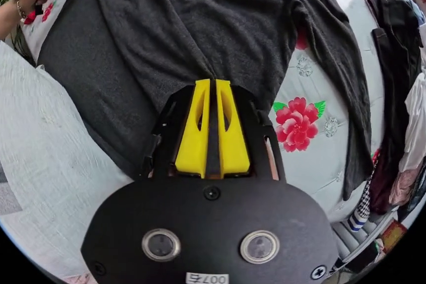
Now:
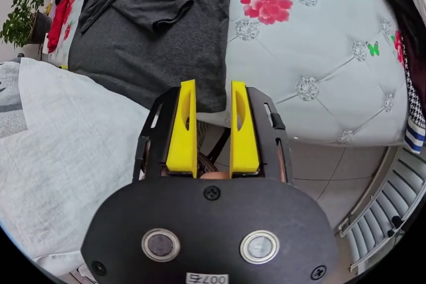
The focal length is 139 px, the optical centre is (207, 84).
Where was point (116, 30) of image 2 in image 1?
[104, 66]
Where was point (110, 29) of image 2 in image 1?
[95, 56]
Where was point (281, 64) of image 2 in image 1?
hidden
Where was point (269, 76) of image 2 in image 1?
hidden
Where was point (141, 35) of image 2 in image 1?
[140, 101]
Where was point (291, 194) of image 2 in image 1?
on the gripper
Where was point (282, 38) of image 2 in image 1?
[293, 166]
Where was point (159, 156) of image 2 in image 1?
on the gripper
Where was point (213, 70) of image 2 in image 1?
hidden
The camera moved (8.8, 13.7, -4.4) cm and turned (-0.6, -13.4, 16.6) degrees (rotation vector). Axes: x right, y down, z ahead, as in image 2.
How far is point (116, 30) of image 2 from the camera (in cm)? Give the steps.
Same point in image 1: (104, 66)
Lens distortion: too large to triangulate
Estimated depth ≈ 27.1 cm
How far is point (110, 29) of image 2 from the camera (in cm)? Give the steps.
Same point in image 1: (95, 56)
Lens distortion: too large to triangulate
Estimated depth ≈ 28.1 cm
